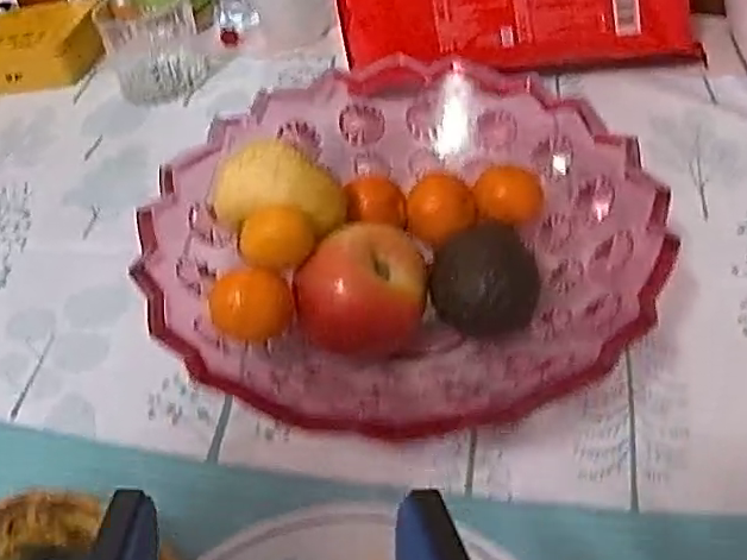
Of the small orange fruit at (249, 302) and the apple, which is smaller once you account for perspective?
the small orange fruit
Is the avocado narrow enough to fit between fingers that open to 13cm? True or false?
true
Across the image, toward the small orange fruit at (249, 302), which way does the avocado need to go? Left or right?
left
